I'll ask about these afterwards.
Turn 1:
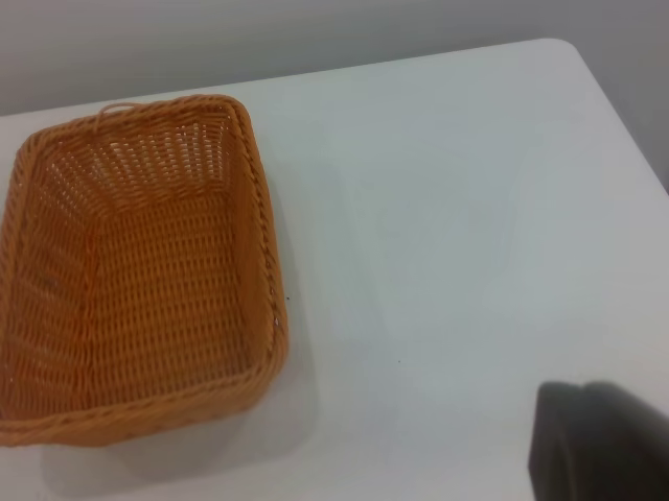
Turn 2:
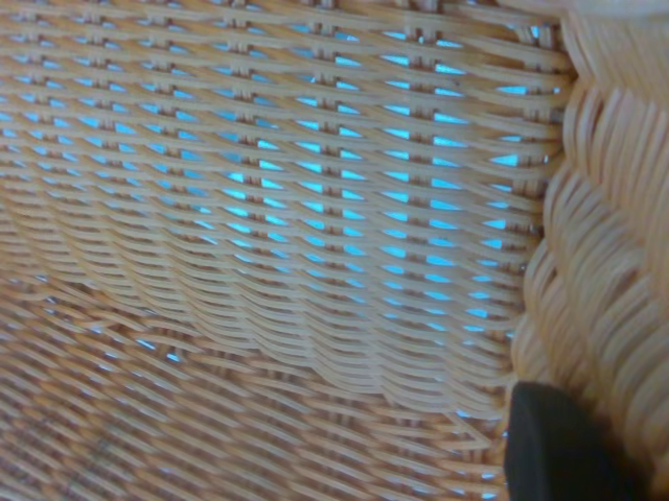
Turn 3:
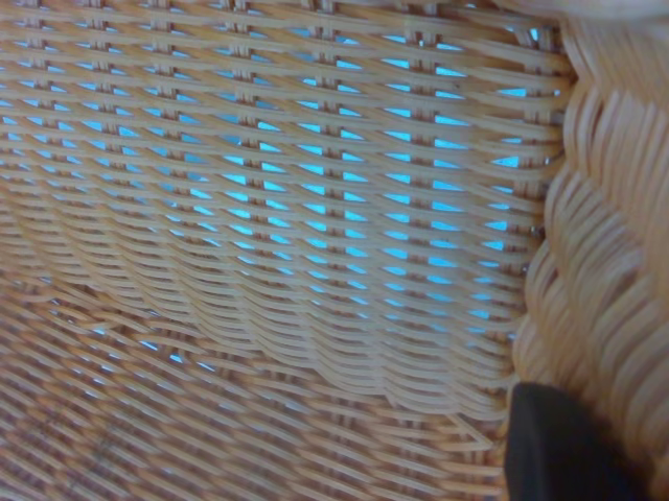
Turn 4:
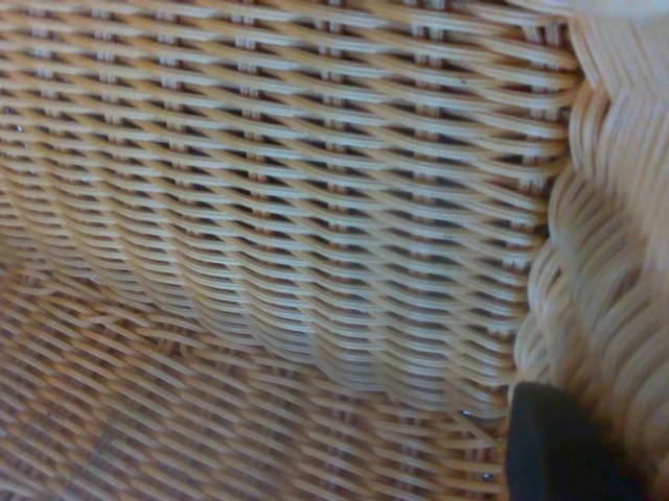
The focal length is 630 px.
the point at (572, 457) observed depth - 94 mm
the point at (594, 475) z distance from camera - 90 mm
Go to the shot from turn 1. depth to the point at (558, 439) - 110 mm
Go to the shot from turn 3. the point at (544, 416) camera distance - 107 mm
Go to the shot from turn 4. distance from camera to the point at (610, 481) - 89 mm
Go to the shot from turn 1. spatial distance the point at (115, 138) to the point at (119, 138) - 3 mm
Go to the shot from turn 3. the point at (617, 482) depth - 89 mm
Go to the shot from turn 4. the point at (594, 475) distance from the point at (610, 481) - 2 mm
